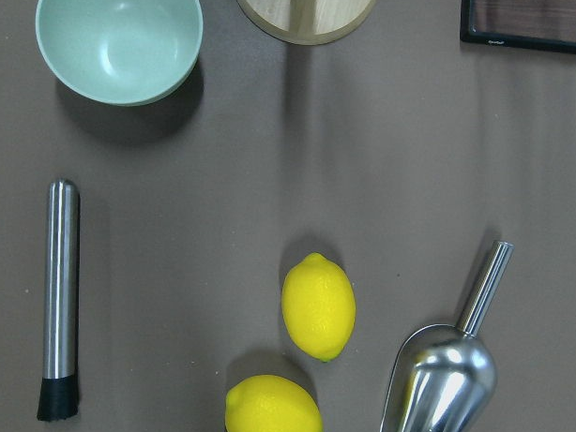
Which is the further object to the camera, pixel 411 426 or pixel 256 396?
pixel 411 426

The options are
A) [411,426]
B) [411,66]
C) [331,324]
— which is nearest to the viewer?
[331,324]

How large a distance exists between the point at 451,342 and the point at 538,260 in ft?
0.418

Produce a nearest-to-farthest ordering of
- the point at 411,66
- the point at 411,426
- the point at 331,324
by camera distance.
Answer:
the point at 331,324, the point at 411,426, the point at 411,66

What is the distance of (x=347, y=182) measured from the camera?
16.68 inches

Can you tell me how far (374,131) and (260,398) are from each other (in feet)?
0.879

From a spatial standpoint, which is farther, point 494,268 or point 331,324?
point 494,268

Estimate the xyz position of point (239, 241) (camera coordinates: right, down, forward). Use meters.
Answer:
(-0.046, 0.024, 0.412)

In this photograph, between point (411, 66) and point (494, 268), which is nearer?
point (494, 268)

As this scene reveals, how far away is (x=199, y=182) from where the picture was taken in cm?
41.2

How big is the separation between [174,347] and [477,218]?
0.320 m

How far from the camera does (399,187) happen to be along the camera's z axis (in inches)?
16.83

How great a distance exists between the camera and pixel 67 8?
373 mm

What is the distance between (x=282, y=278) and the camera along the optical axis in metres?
0.413

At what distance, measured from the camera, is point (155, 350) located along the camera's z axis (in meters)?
0.400

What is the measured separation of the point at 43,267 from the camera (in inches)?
15.55

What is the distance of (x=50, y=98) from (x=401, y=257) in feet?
1.195

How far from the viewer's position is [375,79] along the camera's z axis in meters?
0.432

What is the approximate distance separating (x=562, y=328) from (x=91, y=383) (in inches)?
18.04

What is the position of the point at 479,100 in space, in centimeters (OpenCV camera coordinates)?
(19.5, -11.7, 43.9)

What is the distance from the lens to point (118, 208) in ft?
1.326

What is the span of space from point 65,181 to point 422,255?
1.116 feet

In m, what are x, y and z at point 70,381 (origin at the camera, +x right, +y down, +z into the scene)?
(-0.189, 0.145, 0.378)
